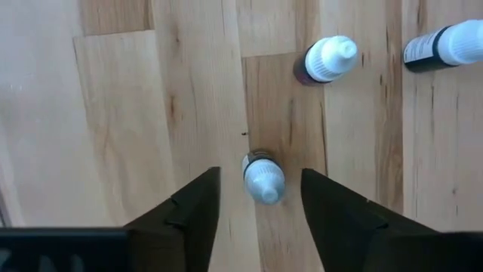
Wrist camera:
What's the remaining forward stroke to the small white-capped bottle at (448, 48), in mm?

15 mm.

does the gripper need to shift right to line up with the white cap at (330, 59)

Yes.

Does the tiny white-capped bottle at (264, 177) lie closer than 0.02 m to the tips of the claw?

Yes.

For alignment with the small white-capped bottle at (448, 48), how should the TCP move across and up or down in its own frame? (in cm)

Aligning the claw with the small white-capped bottle at (448, 48) in the gripper's frame takes 7.8 cm right and 5.6 cm up.

